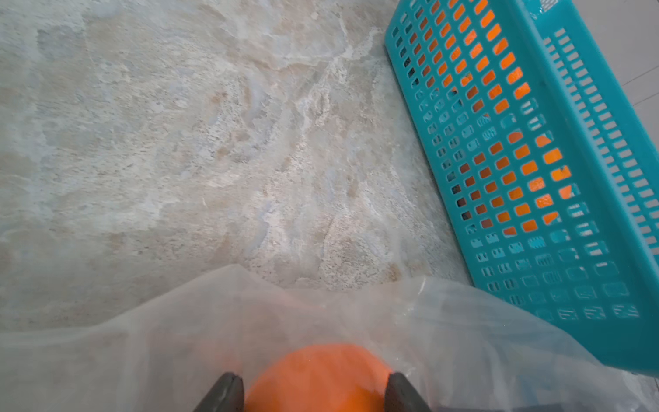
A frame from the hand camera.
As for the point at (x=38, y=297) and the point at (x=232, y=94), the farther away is the point at (x=232, y=94).
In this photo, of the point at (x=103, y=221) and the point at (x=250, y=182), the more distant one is the point at (x=250, y=182).
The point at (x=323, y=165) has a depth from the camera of nineteen centimetres.
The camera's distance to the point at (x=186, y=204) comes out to thirteen centimetres.
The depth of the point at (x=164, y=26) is sixteen centimetres.
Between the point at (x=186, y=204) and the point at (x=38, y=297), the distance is six centimetres.
